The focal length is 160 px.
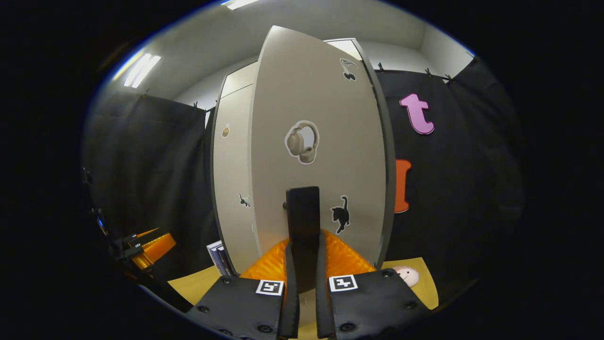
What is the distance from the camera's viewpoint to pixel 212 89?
1.414m

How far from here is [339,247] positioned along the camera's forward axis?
11.3 cm

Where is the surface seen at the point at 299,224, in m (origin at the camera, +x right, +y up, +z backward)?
(-0.003, -0.051, -0.126)

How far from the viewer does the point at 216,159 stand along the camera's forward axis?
1.489 feet

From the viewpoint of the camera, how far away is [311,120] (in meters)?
0.186

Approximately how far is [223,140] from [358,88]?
1.403 ft

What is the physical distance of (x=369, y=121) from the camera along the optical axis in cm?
24.6

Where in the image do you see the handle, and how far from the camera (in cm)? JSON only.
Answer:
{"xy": [303, 222], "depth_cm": 12.8}

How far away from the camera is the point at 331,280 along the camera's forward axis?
0.216 feet

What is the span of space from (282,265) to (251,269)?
0.023m

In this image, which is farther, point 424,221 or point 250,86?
point 424,221

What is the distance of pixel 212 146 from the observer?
46.1cm

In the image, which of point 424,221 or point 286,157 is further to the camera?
point 424,221

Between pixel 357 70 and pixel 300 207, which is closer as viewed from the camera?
pixel 300 207

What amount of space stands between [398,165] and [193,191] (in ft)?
4.833

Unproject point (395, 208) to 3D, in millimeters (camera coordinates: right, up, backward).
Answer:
(511, -217, -702)

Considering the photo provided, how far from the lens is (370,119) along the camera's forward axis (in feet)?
0.812

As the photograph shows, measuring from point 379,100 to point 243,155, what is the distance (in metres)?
0.388
